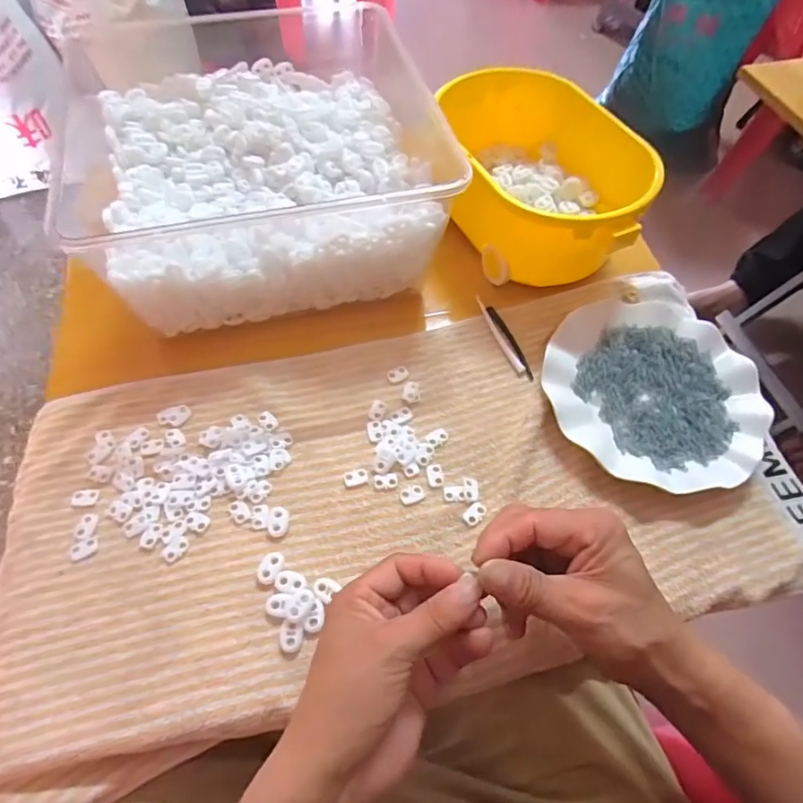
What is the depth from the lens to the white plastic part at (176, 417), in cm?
42.3
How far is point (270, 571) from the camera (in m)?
0.36
